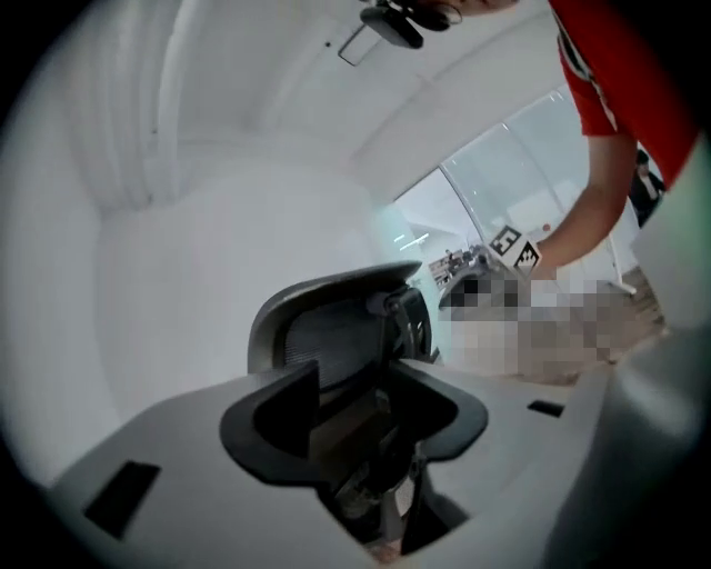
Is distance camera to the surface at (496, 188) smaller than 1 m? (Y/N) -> N.
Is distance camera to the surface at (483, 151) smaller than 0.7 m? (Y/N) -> N.
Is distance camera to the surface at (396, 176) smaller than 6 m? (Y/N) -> Y.
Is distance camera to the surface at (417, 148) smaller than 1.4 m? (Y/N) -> N.
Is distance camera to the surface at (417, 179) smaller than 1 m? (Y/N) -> N.
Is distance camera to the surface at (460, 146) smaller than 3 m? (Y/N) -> Y.
